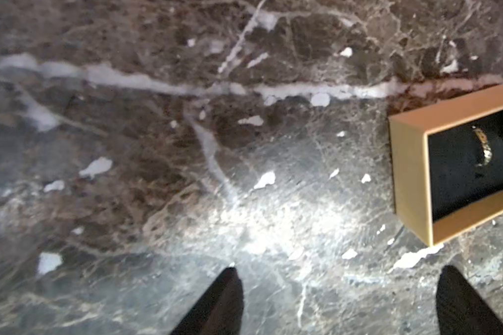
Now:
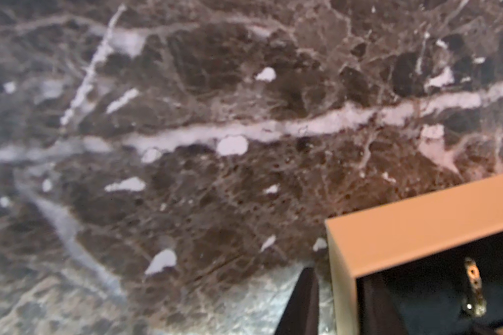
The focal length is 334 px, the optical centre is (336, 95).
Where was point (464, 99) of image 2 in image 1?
[463, 83]
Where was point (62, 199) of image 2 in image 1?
[210, 126]
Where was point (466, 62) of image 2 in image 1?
[466, 58]
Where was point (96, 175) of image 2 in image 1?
[234, 111]
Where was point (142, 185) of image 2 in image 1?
[261, 121]
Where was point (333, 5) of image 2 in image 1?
[391, 10]
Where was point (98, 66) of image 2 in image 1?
[247, 35]
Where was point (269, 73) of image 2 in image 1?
[348, 51]
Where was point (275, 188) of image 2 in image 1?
[343, 133]
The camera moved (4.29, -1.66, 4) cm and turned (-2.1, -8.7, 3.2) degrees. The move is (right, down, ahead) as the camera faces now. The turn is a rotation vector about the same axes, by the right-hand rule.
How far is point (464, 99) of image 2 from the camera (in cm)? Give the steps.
In image 1: (463, 83)
Lens distortion: small
With the camera's turn undone = (463, 83) rotated by (2.1, 8.7, -3.2) degrees = (524, 60)
Shift in x = 524 - 464 = 60 px
Pixels from centre = 524 - 336 = 188 px
Depth = (focal length * move right - pixels from centre * move ahead) / shift = (334 * 4.29 - 188 * 4) / 60 = (1432.86 - 752) / 60 = 680.86 / 60 = 11.3 cm
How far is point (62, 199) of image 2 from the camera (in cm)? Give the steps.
In image 1: (210, 126)
Lens distortion: small, but non-square pixels can throw off triangulation
Depth by eye: about 8.3 cm
